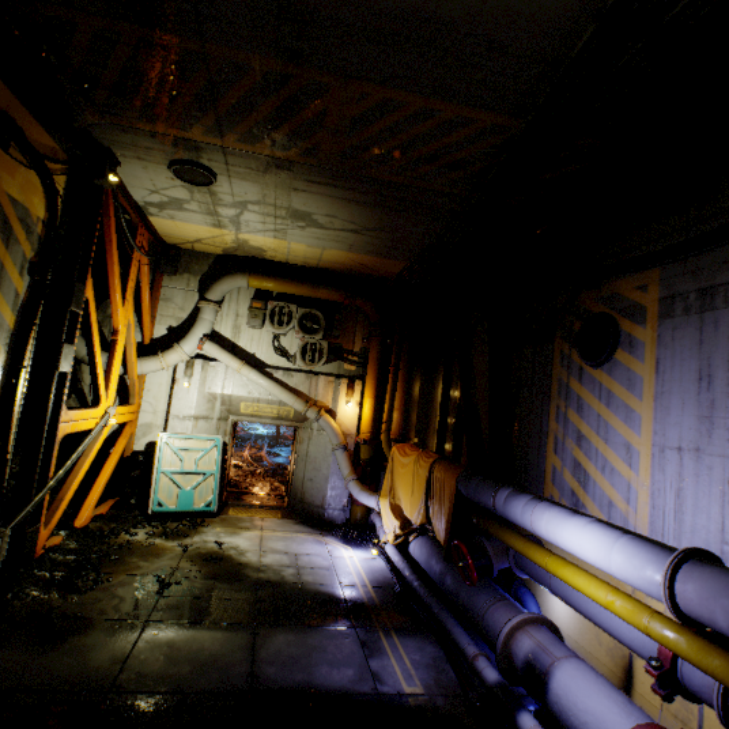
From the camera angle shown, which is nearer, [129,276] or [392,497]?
[129,276]

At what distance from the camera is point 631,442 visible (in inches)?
231

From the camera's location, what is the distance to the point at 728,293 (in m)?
4.87

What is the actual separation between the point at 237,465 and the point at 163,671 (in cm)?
1292

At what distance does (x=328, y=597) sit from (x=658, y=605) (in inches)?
191

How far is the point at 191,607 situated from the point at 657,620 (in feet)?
19.9

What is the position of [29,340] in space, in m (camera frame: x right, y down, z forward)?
(-4.58, -0.33, 5.78)

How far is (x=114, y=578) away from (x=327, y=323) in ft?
25.7

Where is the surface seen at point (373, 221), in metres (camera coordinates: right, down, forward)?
(0.17, -2.99, 8.98)

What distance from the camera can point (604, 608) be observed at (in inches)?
185

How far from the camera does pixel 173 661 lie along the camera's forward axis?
533cm

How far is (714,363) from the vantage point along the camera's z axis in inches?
194

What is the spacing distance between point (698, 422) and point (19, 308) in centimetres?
847

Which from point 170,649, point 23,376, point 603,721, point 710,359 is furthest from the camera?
point 23,376

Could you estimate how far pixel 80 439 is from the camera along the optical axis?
11.0 meters

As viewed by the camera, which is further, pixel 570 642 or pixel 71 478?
pixel 71 478

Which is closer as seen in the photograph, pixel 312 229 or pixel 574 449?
pixel 574 449

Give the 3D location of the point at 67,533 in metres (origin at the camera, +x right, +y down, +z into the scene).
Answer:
(-5.67, 3.21, 8.18)

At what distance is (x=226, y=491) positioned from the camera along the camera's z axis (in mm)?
13787

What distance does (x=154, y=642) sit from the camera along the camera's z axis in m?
5.65

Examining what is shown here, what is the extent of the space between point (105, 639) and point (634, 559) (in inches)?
246

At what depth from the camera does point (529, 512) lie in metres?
5.81

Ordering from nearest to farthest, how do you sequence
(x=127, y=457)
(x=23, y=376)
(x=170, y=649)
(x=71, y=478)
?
(x=170, y=649) < (x=23, y=376) < (x=71, y=478) < (x=127, y=457)
